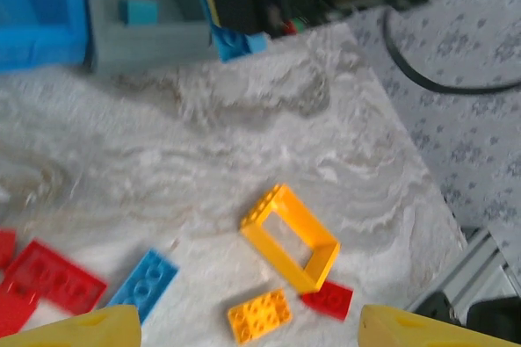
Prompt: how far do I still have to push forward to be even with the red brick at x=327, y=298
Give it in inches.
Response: I'd say 8 inches.

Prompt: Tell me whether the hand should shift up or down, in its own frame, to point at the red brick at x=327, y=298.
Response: It's down.

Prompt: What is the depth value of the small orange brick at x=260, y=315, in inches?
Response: Roughly 13 inches from the viewpoint.

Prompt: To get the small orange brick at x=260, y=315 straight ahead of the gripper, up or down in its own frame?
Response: It's down in the gripper's frame.

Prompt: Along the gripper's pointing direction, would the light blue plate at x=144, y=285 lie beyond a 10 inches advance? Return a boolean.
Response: False

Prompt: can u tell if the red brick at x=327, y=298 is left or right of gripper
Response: It's right for the red brick at x=327, y=298.

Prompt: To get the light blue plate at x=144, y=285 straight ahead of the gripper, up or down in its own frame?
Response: It's down.

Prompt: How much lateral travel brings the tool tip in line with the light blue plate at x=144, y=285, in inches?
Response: Looks like 3 inches to the left.

